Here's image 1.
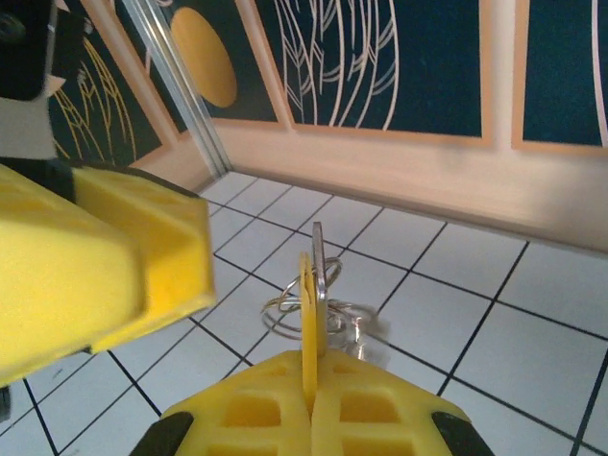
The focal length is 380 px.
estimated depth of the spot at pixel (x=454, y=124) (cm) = 44.5
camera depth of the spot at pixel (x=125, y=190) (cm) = 10.7
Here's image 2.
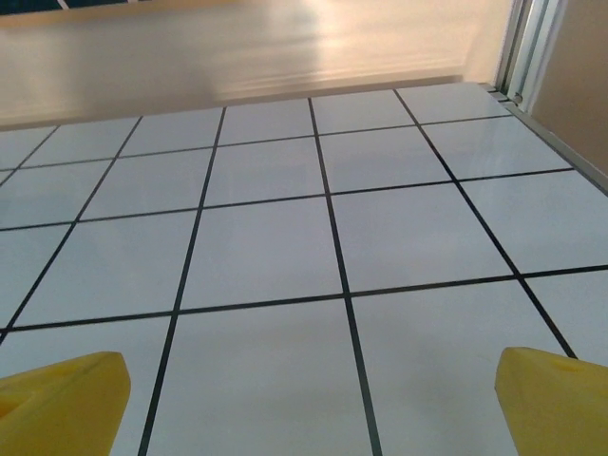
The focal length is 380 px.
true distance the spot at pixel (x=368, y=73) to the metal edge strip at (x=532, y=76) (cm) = 19.2
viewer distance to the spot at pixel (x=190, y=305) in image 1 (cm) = 8.9
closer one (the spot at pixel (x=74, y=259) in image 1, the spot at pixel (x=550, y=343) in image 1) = spot at pixel (x=74, y=259) in image 1
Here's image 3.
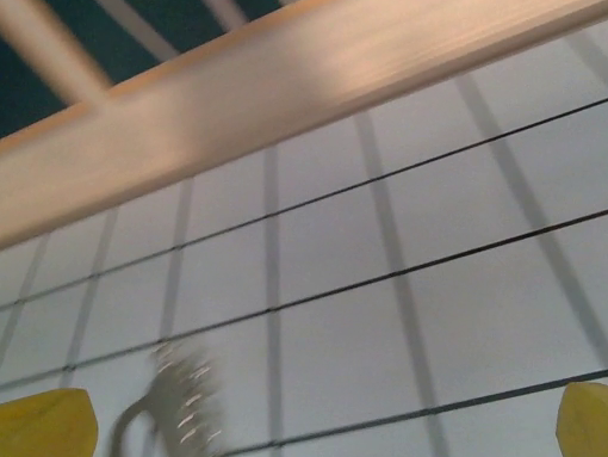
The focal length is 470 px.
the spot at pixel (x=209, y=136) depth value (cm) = 51.6
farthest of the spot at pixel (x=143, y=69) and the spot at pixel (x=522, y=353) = spot at pixel (x=143, y=69)
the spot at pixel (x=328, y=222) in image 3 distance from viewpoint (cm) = 39.5
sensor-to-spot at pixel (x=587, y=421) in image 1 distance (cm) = 28.9
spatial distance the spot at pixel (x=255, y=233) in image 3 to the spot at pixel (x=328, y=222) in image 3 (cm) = 7.1
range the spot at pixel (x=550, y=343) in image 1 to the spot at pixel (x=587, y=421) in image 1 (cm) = 7.0
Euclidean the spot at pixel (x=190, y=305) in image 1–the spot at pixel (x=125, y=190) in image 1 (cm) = 4.2
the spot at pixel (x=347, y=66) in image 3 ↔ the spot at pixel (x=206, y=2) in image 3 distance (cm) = 14.3
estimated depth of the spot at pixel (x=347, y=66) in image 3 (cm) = 46.6
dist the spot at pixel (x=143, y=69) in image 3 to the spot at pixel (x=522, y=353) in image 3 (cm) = 40.7
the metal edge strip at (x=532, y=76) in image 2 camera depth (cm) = 44.1
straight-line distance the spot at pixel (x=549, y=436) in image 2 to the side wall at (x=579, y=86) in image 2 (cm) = 42.8
